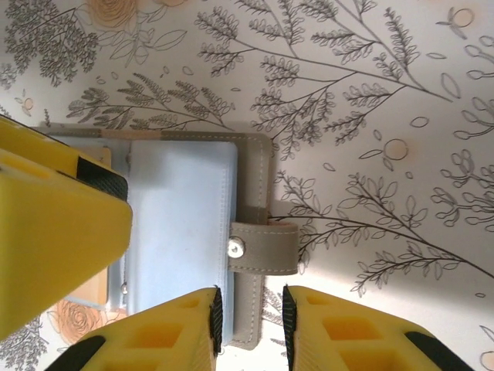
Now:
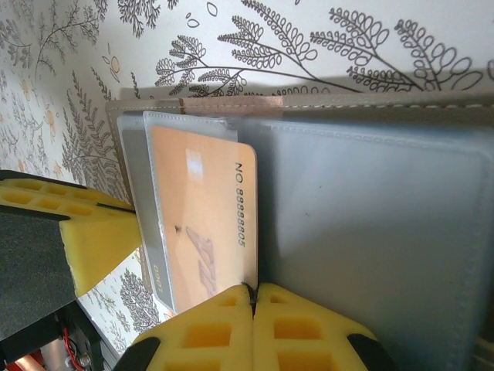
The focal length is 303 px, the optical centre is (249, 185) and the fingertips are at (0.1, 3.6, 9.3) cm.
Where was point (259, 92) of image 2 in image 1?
[141, 118]
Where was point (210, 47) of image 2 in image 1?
[112, 95]
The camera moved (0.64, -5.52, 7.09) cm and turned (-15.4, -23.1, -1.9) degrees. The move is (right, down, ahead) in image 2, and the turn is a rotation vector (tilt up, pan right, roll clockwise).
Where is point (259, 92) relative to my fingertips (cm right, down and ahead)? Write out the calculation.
Same point in image 1: (141, 118)
Lens distortion: small
Without the rotation = (141, 118) rotated by (15.4, 23.1, 1.9) degrees = (268, 29)
Disparity in y = 29 - 92 = -63 px
Pixels from centre = 29 - 185 = -156 px
Depth = (focal length * move down - pixels from centre * move ahead) / disparity = (303 * (-5.52) - (-156) * 7.09) / (-63) = (-1672.56 - (-1106.04)) / (-63) = -566.52 / (-63) = 9.0 cm
Right of the camera = (x - centre x) * depth / focal length = (259 - 249) * 9.0 / 303 = 0.3 cm
Down from the camera = (y - centre y) * depth / focal length = (92 - 185) * 9.0 / 303 = -2.8 cm
Offset = (right, down, depth) - fingertips = (0.3, -2.8, 9.0) - (0.1, 3.6, 9.3) = (0.2, -6.4, -0.3) cm
Between the fingers? no
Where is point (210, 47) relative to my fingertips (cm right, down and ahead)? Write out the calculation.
Same point in image 1: (112, 95)
Lens distortion: small
Without the rotation = (112, 95) rotated by (15.4, 23.1, 1.9) degrees = (240, 7)
Disparity in y = 7 - 47 = -40 px
Pixels from centre = 7 - 185 = -178 px
Depth = (focal length * move down - pixels from centre * move ahead) / disparity = (303 * (-5.52) - (-178) * 7.09) / (-40) = (-1672.56 - (-1262.02)) / (-40) = -410.54 / (-40) = 10.3 cm
Right of the camera = (x - centre x) * depth / focal length = (210 - 249) * 10.3 / 303 = -1.3 cm
Down from the camera = (y - centre y) * depth / focal length = (47 - 185) * 10.3 / 303 = -4.7 cm
Offset = (right, down, depth) - fingertips = (-1.3, -4.7, 10.3) - (0.1, 3.6, 9.3) = (-1.4, -8.3, 1.0) cm
Between the fingers? no
